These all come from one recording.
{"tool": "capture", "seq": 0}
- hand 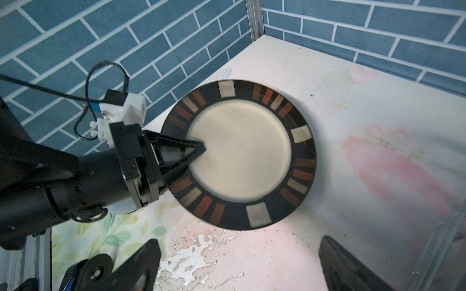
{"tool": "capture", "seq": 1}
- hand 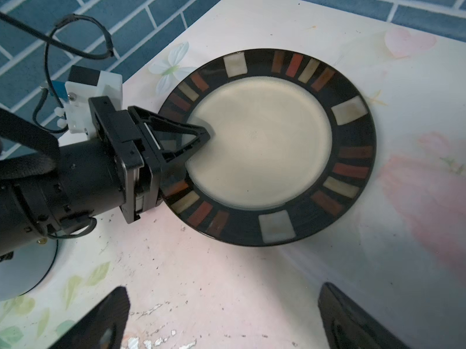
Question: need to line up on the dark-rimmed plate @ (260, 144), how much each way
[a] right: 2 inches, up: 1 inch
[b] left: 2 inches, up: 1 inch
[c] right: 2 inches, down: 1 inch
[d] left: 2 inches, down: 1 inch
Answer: a

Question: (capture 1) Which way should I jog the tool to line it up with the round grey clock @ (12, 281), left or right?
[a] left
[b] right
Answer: a

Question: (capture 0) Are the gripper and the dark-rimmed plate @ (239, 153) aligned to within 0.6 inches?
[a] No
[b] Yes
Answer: a

